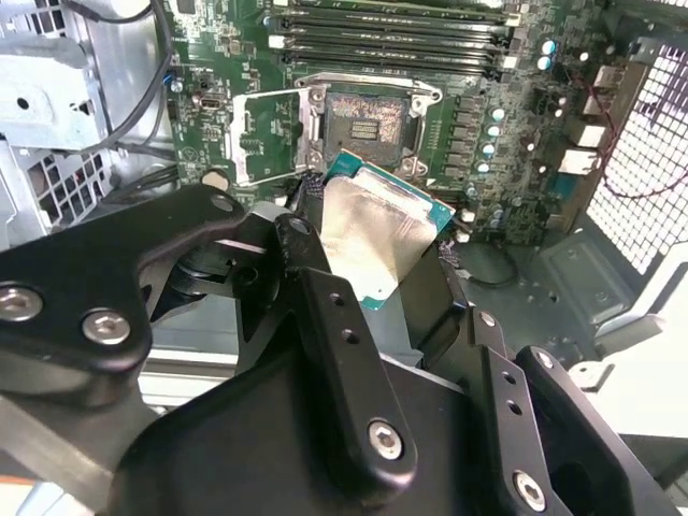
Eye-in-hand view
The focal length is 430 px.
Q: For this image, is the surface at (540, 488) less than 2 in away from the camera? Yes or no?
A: no
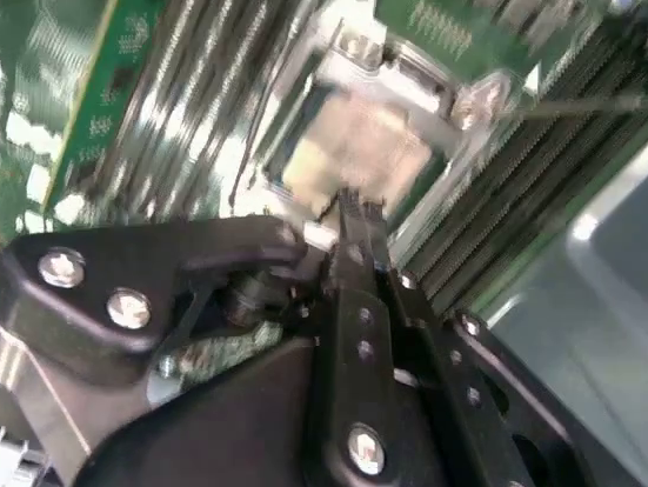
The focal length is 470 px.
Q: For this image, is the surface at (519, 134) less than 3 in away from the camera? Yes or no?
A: no
